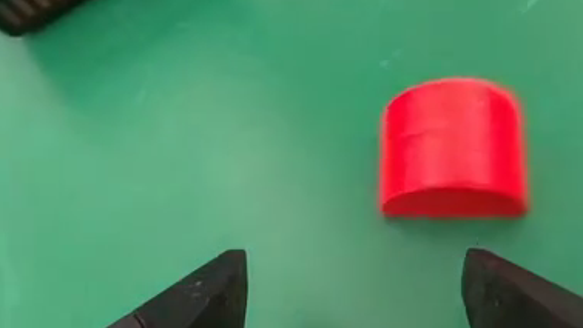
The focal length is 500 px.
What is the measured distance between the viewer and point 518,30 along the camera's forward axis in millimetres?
150

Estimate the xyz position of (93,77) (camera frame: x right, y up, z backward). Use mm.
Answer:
(-77, 33, -199)

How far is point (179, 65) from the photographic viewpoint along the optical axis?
0.188 m

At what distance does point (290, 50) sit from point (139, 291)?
0.305ft

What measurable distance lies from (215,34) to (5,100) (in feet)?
0.306

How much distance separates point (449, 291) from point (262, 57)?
0.101m

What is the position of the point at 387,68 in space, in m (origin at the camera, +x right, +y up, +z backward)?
(0.030, 0.030, -0.158)

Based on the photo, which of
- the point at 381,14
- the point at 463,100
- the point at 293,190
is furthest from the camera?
the point at 381,14

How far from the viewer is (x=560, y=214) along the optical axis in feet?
0.396

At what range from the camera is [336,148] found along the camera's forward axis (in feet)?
0.492

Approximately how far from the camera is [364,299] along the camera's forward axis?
0.126m

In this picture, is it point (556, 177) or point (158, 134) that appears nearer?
point (556, 177)

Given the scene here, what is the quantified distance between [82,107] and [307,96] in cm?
8.9

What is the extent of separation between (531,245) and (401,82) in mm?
62

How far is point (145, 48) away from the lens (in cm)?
19.8

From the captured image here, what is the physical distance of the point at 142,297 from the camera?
0.147 m

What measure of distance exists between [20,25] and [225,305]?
0.604 ft

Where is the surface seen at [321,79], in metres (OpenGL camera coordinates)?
(0.010, 0.027, -0.165)

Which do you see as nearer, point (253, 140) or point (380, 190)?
point (380, 190)

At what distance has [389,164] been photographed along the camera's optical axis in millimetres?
128

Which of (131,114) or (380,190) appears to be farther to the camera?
(131,114)

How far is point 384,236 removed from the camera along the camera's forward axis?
0.435ft

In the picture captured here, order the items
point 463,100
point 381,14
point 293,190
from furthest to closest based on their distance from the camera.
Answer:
point 381,14
point 293,190
point 463,100
